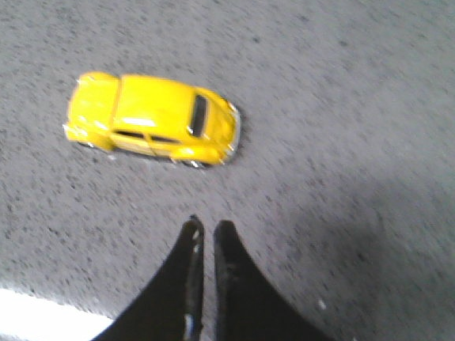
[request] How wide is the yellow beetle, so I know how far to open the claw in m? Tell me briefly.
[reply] 0.048m, roughly.
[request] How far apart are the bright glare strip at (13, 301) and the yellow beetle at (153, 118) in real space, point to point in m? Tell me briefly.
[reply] 0.137m
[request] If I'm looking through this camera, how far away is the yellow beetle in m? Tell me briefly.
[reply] Somewhere near 0.223m.
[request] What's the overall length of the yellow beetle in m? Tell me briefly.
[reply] Around 0.109m long.
